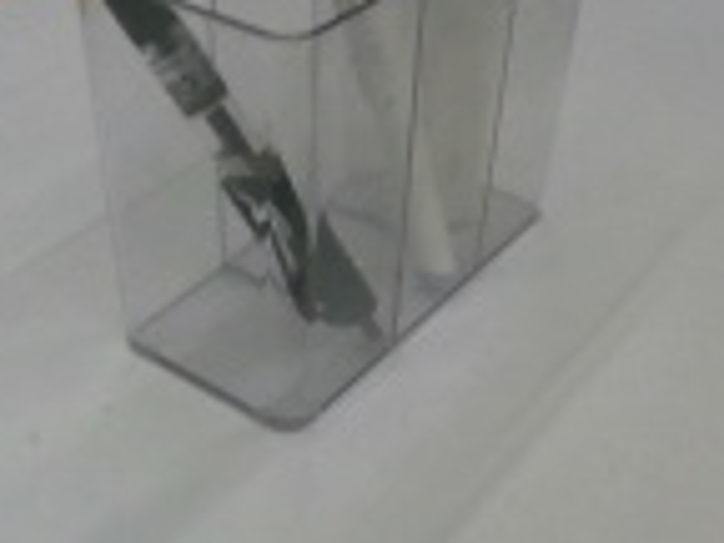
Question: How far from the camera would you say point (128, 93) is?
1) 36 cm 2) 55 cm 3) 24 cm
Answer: 3

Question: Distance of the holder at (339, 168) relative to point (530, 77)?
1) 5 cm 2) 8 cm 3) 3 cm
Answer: 2

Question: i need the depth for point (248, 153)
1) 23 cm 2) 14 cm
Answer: 1

